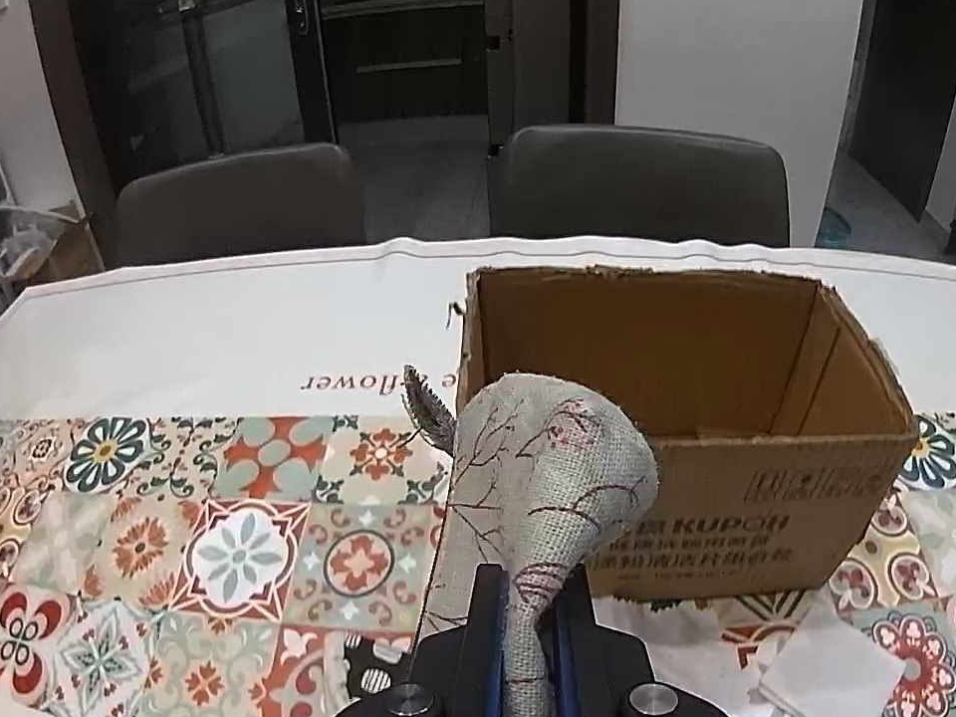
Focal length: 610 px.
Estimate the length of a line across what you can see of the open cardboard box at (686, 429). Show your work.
Actual size ≈ 20.9 cm
Edges: (682, 600), (691, 272)
Size in pixels = √((691 − 682)² + (600 − 272)²) = 328 px
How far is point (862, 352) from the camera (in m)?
0.330
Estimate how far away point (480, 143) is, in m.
2.908
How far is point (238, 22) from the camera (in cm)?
122.8
